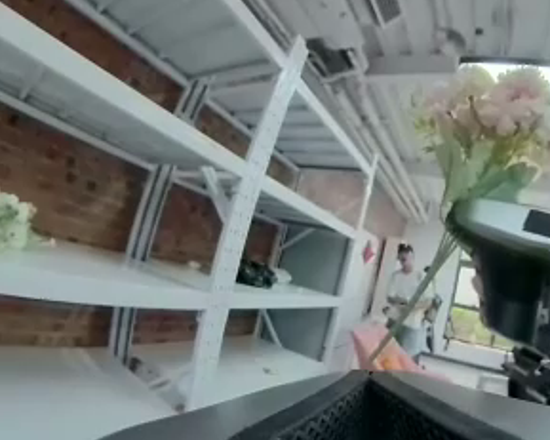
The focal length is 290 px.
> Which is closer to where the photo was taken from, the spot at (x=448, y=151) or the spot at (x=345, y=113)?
the spot at (x=448, y=151)
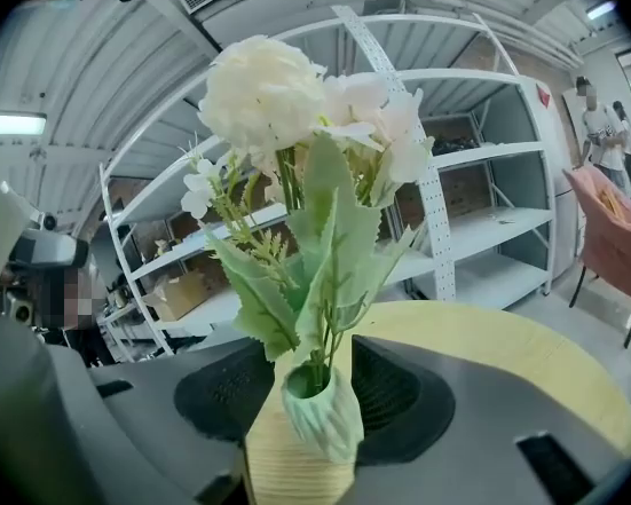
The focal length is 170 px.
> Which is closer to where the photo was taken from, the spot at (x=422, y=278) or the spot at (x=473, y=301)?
the spot at (x=473, y=301)
